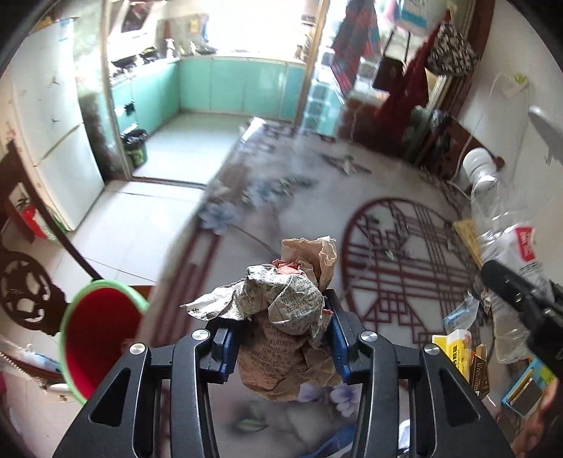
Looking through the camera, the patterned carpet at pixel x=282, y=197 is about 380 mm away.
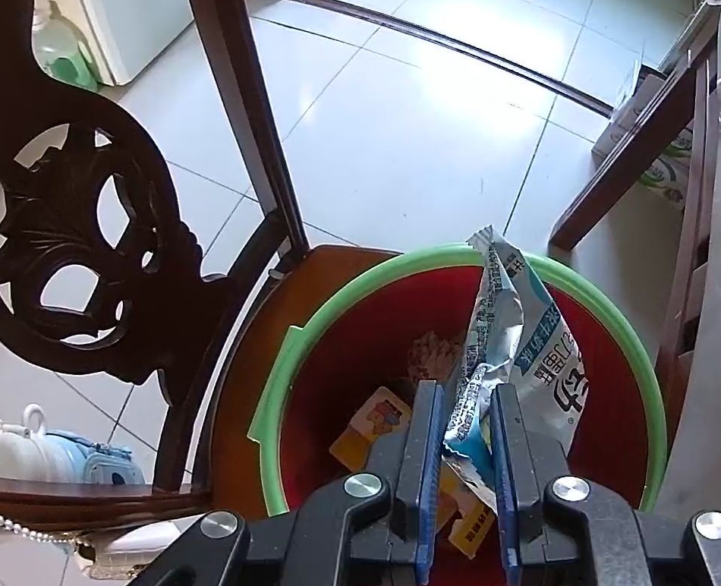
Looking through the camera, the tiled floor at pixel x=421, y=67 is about 1251 mm away.
